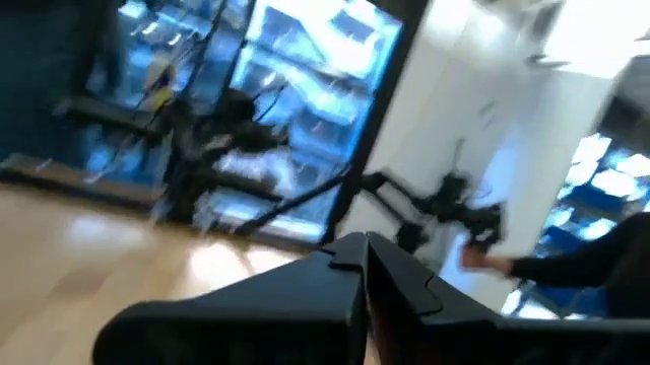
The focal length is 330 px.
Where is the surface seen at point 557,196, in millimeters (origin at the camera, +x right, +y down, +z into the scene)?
(2139, 95, 3043)

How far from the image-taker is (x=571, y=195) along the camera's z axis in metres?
3.243

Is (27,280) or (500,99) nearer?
(27,280)

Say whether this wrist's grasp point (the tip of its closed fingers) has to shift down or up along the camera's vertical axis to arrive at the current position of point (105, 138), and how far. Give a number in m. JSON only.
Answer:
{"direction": "up", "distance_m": 0.166}

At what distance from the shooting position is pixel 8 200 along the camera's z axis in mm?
586

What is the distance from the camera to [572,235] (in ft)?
10.800

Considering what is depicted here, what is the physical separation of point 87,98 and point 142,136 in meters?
0.214

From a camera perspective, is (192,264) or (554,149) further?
(554,149)

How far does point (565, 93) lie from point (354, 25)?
2.499 metres

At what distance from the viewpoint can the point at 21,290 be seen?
0.405 metres

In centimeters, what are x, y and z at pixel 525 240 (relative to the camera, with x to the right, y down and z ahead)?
(194.6, 54.1, 321.5)

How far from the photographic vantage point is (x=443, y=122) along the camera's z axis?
3.316 metres

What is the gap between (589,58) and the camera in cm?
240.8

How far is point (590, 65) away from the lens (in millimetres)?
2495

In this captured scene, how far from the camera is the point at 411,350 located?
0.198 ft

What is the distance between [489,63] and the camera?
3.112m

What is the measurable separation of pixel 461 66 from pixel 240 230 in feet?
10.140

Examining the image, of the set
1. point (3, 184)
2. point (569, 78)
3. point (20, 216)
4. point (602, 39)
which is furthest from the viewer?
point (569, 78)

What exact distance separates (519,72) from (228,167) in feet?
9.999

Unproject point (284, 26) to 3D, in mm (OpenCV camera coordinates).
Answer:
(-182, -673, 1382)

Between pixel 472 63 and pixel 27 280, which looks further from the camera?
pixel 472 63

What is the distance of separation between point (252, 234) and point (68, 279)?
39.6cm

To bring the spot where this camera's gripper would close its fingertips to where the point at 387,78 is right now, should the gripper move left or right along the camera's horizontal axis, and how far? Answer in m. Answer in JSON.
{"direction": "right", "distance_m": 0.134}

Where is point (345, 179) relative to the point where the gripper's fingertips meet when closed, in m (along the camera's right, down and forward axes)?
(0.035, -0.034, 0.727)

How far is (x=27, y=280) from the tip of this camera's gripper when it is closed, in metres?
0.521

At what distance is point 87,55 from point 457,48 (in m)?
3.044

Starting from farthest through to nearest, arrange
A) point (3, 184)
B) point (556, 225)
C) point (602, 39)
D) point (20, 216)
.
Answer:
point (556, 225), point (602, 39), point (3, 184), point (20, 216)
